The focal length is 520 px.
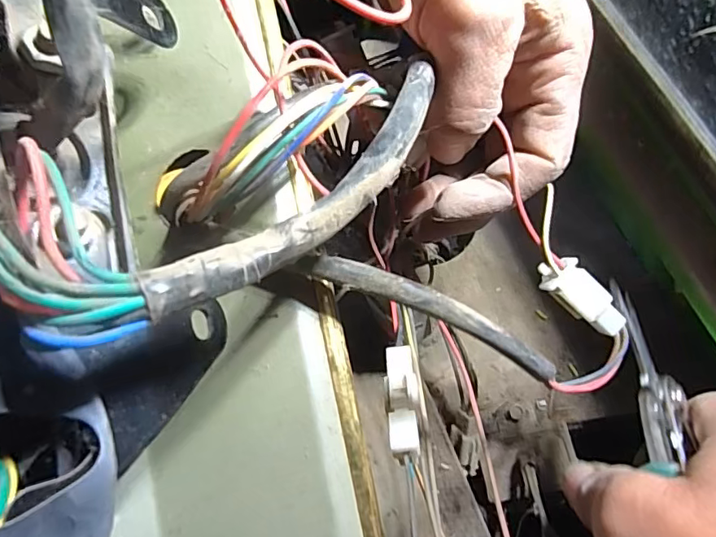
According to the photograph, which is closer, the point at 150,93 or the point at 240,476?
the point at 240,476

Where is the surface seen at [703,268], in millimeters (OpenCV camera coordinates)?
(150, 0, 220)

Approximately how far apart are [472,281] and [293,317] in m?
0.187

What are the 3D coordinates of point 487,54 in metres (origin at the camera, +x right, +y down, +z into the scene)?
(0.040, -0.066, 0.160)

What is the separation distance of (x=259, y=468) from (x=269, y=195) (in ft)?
0.282

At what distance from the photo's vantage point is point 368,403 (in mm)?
310

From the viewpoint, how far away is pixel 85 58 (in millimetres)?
106

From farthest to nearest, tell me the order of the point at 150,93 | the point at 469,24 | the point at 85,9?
1. the point at 150,93
2. the point at 469,24
3. the point at 85,9

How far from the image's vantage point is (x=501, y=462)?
0.288m

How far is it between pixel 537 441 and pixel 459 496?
54mm

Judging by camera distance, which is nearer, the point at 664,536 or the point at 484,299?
the point at 664,536

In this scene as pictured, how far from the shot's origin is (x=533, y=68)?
0.187 metres

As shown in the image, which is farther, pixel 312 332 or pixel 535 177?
pixel 535 177

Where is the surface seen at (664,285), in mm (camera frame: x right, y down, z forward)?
(186, 10, 309)

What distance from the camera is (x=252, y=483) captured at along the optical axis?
0.160 m

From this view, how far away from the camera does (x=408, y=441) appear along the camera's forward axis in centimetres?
18.7

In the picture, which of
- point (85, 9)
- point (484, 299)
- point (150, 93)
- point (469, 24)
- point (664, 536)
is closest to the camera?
point (85, 9)

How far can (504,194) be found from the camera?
200 millimetres

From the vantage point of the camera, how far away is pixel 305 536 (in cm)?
15.6

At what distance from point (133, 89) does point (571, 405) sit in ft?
0.890

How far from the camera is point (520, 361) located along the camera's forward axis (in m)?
0.167

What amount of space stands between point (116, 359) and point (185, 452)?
58mm

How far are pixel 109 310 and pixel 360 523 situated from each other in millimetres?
105
